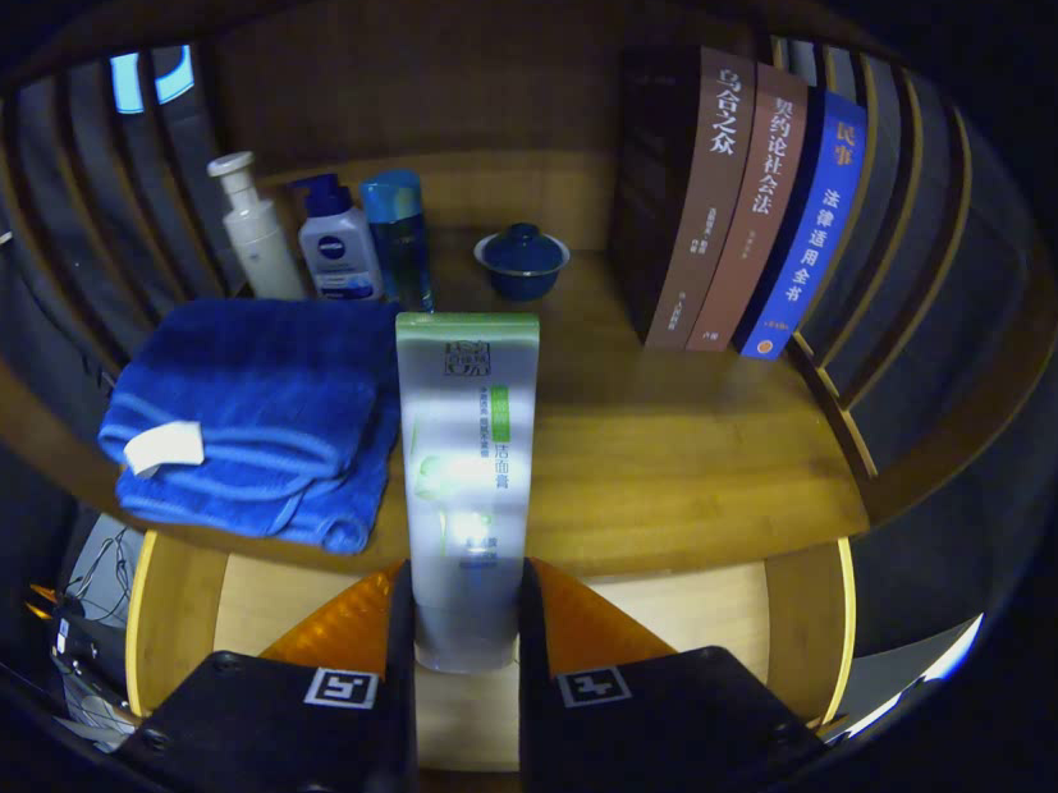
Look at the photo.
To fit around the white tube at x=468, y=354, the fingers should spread 0.03 m.
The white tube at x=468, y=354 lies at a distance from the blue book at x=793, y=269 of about 0.27 m.
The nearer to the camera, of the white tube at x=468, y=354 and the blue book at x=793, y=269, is the white tube.
